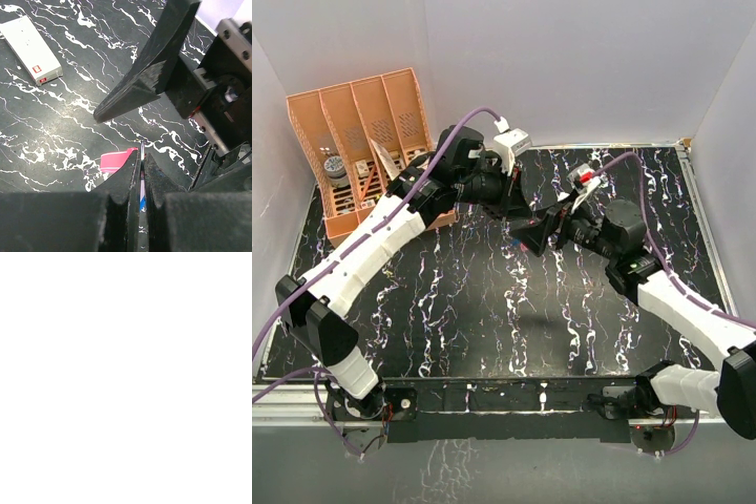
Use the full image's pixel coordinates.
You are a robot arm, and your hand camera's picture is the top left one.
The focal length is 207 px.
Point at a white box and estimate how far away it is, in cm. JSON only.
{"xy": [30, 48], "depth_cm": 36.8}
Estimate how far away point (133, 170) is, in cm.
10.0
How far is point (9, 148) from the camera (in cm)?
36.1
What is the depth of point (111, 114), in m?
0.18
